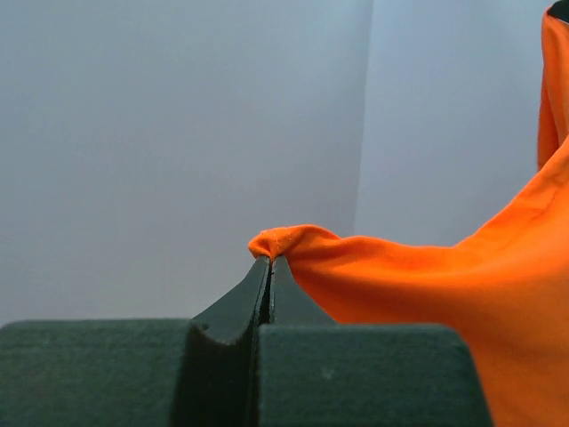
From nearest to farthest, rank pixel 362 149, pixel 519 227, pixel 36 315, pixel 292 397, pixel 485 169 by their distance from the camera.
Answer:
pixel 292 397, pixel 519 227, pixel 36 315, pixel 485 169, pixel 362 149

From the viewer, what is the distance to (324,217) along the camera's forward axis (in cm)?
98.3

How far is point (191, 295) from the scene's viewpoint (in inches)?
30.68

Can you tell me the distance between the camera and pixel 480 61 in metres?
0.741

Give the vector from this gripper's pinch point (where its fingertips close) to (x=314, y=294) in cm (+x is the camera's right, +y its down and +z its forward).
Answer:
(1.8, 1.5, 0.5)

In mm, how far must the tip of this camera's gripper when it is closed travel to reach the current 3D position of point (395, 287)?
56

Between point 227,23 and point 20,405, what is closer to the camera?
point 20,405

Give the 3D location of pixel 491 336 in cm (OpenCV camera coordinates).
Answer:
(10.4, 6.0, 17.5)

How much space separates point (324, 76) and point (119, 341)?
0.873 metres

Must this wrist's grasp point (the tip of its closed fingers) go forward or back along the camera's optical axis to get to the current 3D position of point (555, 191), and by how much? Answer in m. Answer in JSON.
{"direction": "forward", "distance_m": 0.132}

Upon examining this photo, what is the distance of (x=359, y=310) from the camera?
0.158 meters

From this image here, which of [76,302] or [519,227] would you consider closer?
[519,227]

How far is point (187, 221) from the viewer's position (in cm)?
71.9

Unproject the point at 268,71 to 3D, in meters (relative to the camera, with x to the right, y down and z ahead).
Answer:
(-0.039, -0.306, 0.728)

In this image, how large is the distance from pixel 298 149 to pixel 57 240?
0.533 m

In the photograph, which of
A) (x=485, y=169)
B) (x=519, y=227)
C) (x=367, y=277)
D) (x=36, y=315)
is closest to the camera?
(x=367, y=277)

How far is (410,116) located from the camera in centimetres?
89.1

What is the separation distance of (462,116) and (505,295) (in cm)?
73.3

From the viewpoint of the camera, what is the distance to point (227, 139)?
2.355 feet

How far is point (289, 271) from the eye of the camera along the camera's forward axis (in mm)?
120

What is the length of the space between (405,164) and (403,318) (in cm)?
83.3

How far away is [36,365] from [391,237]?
1.033m

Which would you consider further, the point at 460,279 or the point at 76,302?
the point at 76,302

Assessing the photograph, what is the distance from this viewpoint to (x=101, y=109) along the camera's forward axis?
0.558 meters

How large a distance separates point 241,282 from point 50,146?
22.10 inches

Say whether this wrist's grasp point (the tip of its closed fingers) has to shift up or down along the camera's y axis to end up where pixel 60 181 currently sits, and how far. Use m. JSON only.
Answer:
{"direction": "up", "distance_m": 0.076}

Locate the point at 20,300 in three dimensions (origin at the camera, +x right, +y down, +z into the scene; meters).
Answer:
(-0.439, 0.136, 0.568)
